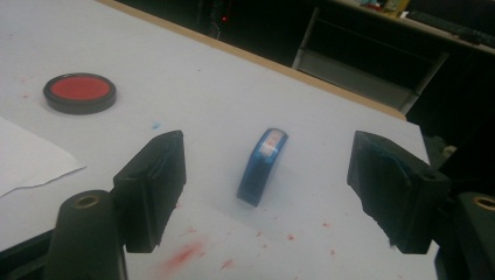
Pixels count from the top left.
Input: Give me the longest visible dimension of the small blue block.
Output: It measures roughly 2.7 inches.
Input: Let's figure out how wide the small blue block is.
Output: About 0.8 inches.
Input: Estimate the camera's range to the small blue block.
Output: About 8.0 inches.
Input: Estimate the camera's range to the white paper sheet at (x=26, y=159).
Output: 8.2 inches from the camera.
Input: How far is the white paper sheet from the small blue block at (x=263, y=167)?
Output: Approximately 7.7 inches.
